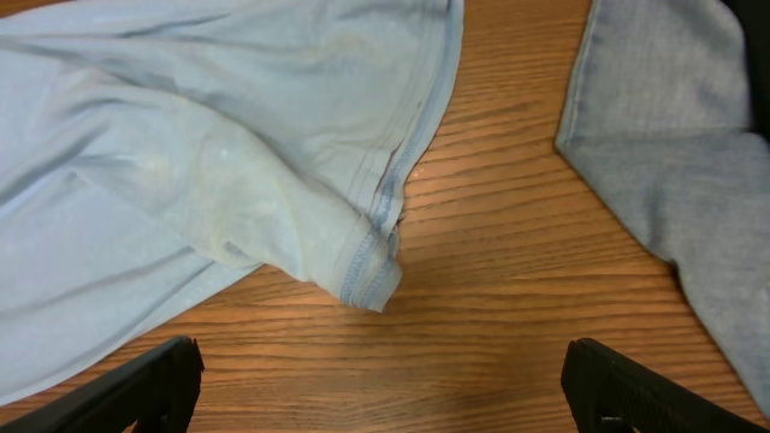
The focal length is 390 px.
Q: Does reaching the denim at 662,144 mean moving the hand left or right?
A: Confirmed: right.
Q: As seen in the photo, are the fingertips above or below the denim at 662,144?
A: The fingertips appear below the denim at 662,144 in the photo.
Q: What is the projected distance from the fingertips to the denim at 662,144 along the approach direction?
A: 175 millimetres along the approach axis.
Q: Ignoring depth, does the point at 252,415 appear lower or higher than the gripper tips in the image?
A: In the image, the point at 252,415 appears lower than the gripper tips.
